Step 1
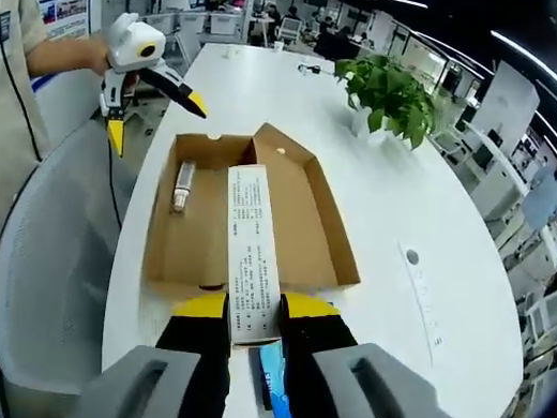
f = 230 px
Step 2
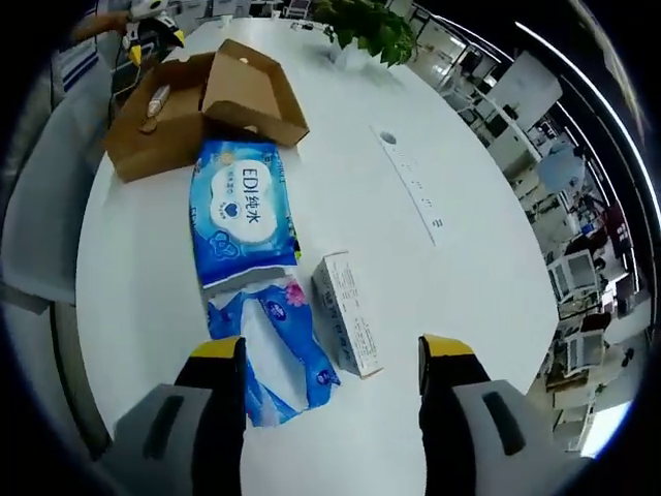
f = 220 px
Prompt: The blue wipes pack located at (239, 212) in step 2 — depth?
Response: It's 0.215 meters away.

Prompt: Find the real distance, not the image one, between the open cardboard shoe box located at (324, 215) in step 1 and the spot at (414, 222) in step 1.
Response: approx 0.287 meters

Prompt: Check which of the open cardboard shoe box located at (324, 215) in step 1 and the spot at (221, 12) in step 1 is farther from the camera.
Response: It's the spot at (221, 12) in step 1.

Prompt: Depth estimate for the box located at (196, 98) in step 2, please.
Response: It's roughly 0.319 meters from the lens.

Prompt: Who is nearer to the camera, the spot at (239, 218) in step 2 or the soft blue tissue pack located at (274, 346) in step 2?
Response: That would be the soft blue tissue pack located at (274, 346) in step 2.

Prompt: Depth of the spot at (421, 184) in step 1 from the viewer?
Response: The spot at (421, 184) in step 1 sits about 0.646 meters away.

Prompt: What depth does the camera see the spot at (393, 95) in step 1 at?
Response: Approximately 0.518 meters.

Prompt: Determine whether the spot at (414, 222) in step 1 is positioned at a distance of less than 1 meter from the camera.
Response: yes

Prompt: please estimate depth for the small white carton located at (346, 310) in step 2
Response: About 0.187 meters.

